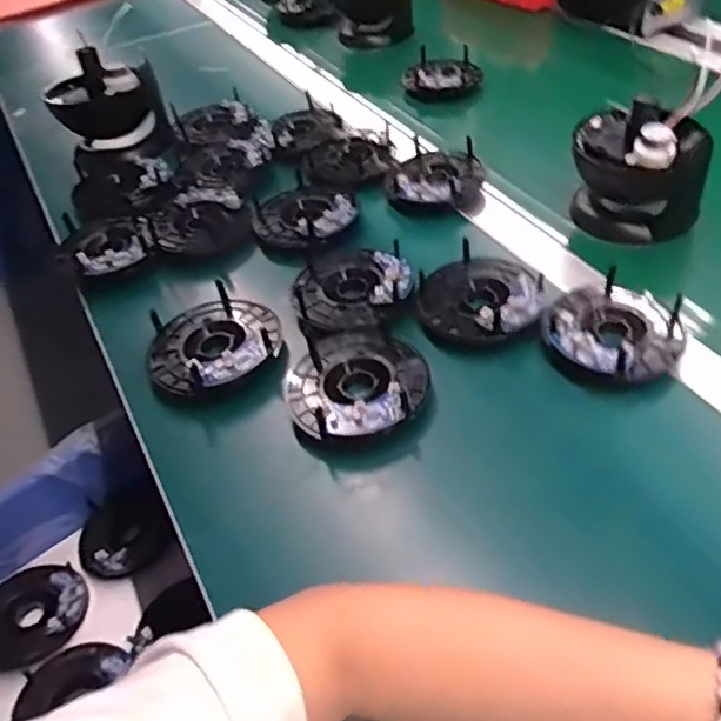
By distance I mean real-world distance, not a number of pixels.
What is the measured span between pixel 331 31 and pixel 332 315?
0.774 m

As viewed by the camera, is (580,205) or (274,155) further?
(274,155)

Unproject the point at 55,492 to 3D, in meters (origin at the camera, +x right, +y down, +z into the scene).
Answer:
(-0.302, 0.130, 0.705)

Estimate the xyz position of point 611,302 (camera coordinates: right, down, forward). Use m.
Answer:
(0.201, -0.047, 0.521)

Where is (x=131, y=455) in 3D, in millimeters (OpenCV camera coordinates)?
(-237, 97, 725)

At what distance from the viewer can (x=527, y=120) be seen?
1206 mm

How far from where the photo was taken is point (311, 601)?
13.24 inches

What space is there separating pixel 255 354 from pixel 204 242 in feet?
0.607

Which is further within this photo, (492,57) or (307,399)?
(492,57)

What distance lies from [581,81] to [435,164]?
601 mm

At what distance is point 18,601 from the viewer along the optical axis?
70.2 centimetres

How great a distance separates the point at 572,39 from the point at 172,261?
82.5 centimetres

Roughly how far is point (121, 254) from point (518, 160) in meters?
0.887

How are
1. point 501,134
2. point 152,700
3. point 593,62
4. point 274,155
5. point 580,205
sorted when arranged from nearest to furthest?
point 152,700, point 580,205, point 274,155, point 593,62, point 501,134

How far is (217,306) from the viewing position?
0.570 metres

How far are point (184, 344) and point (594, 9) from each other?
2.699 feet

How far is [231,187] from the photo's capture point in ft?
2.279

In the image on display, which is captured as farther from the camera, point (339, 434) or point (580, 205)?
point (580, 205)

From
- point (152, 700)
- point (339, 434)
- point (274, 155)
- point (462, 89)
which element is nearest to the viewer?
point (152, 700)

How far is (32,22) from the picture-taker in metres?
1.335

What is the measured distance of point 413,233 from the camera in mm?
665

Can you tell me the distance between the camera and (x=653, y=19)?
0.877 m

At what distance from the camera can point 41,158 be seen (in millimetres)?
1092
